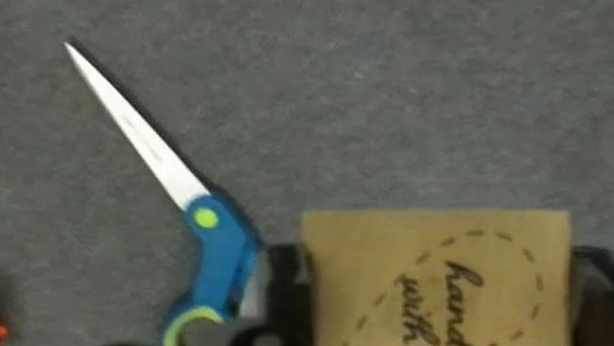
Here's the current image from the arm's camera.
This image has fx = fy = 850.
which one closer to camera, the spot at x=466, y=302 or the spot at x=131, y=319?
=> spot at x=466, y=302
Which is closer to where the photo was taken from, the spot at x=209, y=74 or the spot at x=594, y=340?
=> spot at x=594, y=340
How far into the scene is the spot at x=437, y=10, counting from the camera? In inches, please.
=> 14
Using depth, how far is the spot at x=72, y=117 from the spot at x=209, y=74? In inches, please.
=> 3
What is the distance between the spot at x=243, y=171 and the spot at x=594, y=340, measured point to point? In inches, please.
=> 10
Could you estimate how far the spot at x=243, y=171 is from the camera? In inches, please.
=> 15
For the log: distance between the spot at x=131, y=319 and the spot at x=437, y=10? In inches, please.
=> 8
